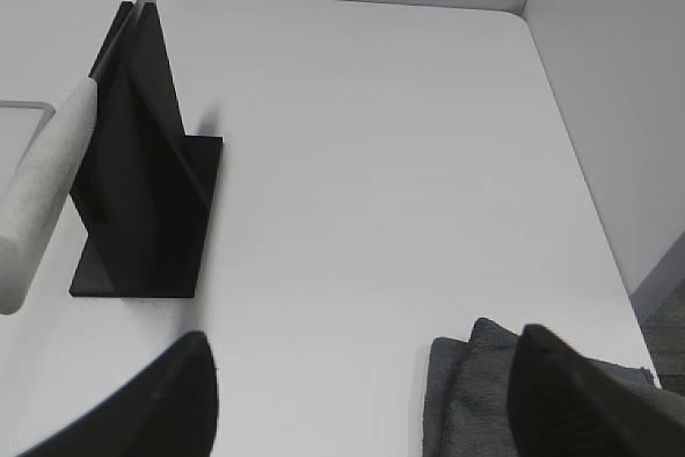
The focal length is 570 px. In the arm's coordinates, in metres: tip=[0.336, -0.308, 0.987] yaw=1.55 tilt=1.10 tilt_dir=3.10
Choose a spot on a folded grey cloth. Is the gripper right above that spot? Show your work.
Folded grey cloth: at (497, 452)
Spot straight below the gripper: below the image
Gap right in the image ≈ 0.085 m
Gap up in the image ≈ 0.057 m
Image right, in the arm's axes = (cos(yaw), sin(yaw)) = (cos(1.55), sin(1.55)) = (0.021, 1.000)
Image up, in the arm's axes = (-sin(yaw), cos(yaw)) = (-1.000, 0.021)
Move = gap right · image right + gap up · image up = 0.085 · (0.021, 1.000) + 0.057 · (-1.000, 0.021) = (-0.055, 0.086) m
Goal = tip + move = (0.336, -0.308) + (-0.055, 0.086) = (0.281, -0.222) m
Length of the move = √((-0.055)² + 0.086²) = 0.102 m
Lined up (within 0.02 m)? 0.102 ≥ 0.02, so no
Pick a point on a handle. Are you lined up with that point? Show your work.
Handle: at (39, 197)
Spot straight below the gripper: below the image
Gap right in the image ≈ -0.128 m
Gap up in the image ≈ 0.113 m
Image right, in the arm's axes = (cos(yaw), sin(yaw)) = (cos(1.55), sin(1.55)) = (0.021, 1.000)
Image up, in the arm's axes = (-sin(yaw), cos(yaw)) = (-1.000, 0.021)
Move = gap right · image right + gap up · image up = -0.128 · (0.021, 1.000) + 0.113 · (-1.000, 0.021) = (-0.116, -0.126) m
Goal = tip + move = (0.336, -0.308) + (-0.116, -0.126) = (0.220, -0.434) m
Length of the move = √((-0.116)² + (-0.126)²) = 0.171 m
Lined up (within 0.02 m)? 0.171 ≥ 0.02, so no
